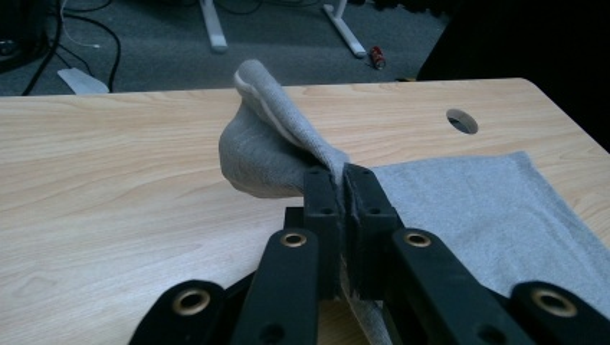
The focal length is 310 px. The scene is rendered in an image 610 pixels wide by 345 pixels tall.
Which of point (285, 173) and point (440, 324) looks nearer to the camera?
point (440, 324)

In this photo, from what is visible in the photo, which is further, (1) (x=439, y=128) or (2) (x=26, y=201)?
(1) (x=439, y=128)

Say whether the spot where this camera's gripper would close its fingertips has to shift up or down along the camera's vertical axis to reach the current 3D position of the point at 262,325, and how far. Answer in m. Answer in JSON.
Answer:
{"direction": "down", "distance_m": 0.016}

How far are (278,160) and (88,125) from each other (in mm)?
232

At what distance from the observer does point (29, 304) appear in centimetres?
19.4

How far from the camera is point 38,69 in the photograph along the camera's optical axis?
1.082 meters

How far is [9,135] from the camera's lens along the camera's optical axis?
10.01 inches

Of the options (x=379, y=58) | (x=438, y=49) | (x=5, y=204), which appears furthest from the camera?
(x=379, y=58)

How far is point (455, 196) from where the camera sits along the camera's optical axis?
33.2 cm

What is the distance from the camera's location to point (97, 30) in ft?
4.203

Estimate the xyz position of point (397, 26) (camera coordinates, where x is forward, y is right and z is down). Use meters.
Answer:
(2.062, 0.614, -0.972)

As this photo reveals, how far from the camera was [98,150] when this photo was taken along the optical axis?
0.267 metres

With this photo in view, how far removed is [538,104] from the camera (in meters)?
0.533

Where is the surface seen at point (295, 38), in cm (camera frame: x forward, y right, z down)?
(164.1, -5.0, -71.1)

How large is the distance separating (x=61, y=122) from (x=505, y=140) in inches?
20.79

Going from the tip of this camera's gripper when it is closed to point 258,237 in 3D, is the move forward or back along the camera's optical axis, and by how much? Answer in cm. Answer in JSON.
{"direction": "forward", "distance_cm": 14.6}

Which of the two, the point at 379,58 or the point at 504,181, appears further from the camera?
the point at 379,58

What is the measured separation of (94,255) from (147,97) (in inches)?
6.57

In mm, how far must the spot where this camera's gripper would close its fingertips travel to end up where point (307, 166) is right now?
23

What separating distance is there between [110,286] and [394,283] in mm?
213

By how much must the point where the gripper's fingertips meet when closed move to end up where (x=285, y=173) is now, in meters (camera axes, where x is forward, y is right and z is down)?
(0.022, -0.018, -0.007)

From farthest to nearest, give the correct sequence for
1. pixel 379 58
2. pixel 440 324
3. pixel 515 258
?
1. pixel 379 58
2. pixel 515 258
3. pixel 440 324

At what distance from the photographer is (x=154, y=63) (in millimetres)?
1253

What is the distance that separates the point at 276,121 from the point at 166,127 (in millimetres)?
206

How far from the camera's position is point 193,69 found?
4.234ft

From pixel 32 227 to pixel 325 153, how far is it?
230 mm

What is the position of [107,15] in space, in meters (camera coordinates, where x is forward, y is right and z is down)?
(1.354, -0.866, -0.691)
